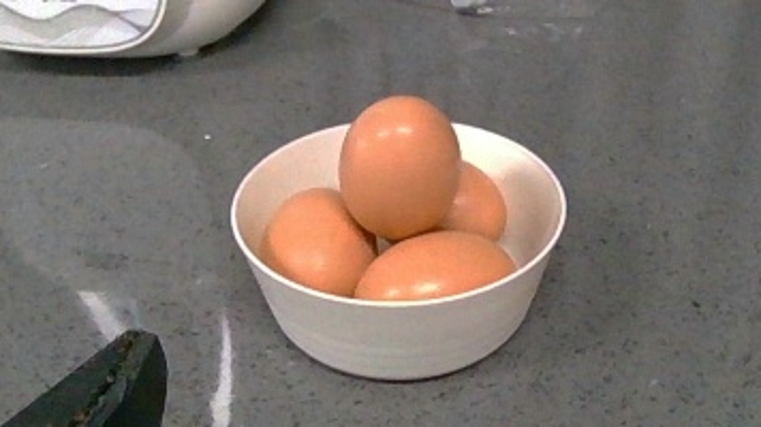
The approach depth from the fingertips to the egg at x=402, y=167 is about 6.6 inches.
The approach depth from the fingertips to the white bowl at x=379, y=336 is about 5.2 inches.
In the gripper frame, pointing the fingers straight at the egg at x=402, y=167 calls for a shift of 0.6 inches left and 2.9 inches down.
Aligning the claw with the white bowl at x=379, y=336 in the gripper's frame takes 0.9 inches left and 4.4 inches down.
